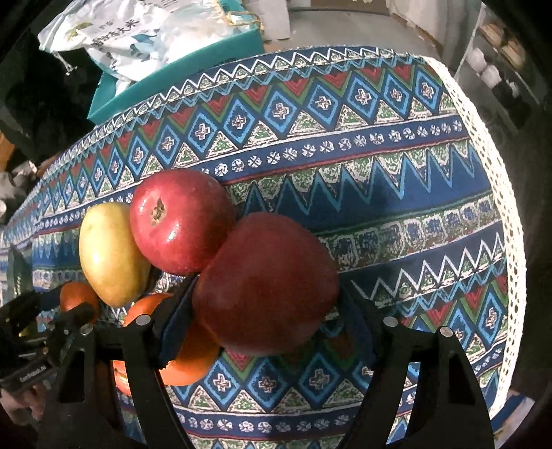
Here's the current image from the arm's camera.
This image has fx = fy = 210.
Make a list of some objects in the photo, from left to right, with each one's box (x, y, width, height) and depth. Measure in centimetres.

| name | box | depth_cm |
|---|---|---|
| yellow mango | [79, 202, 72, 106] | 10.8 |
| teal box | [88, 0, 177, 125] | 25.3 |
| orange fruit | [113, 293, 107, 102] | 10.0 |

